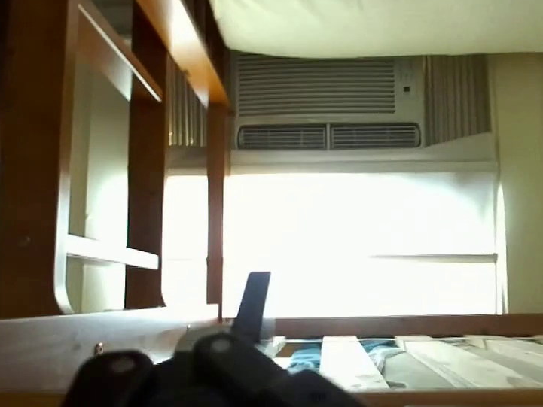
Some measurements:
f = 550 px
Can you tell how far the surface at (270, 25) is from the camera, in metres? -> That's 1.09 m.
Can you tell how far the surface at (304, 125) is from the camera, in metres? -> That's 1.35 m.
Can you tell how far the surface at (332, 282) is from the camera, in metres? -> That's 1.33 m.
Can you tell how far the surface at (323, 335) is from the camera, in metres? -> That's 1.23 m.
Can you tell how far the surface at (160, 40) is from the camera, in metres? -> That's 0.99 m.
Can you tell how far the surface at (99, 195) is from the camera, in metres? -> That's 1.42 m.
